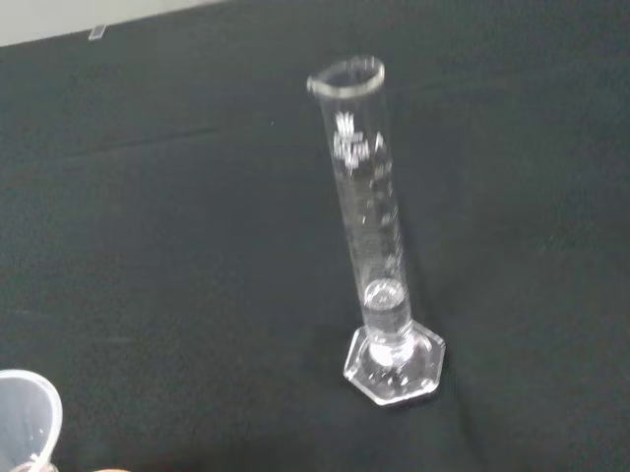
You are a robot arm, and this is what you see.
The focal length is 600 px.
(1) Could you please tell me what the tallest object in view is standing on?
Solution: It is standing on a dark, nearly black surface.
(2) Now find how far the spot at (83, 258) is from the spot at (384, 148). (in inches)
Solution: 13.0
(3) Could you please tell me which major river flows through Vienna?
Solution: The Danube flows through Vienna.
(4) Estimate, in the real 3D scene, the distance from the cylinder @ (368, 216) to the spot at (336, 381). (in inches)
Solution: 5.3
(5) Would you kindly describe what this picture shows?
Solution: A clear graduated cylinder with a six-sided base and a little clear liquid inside stands on a dark surface, with part of a translucent cup visible at the lower left.
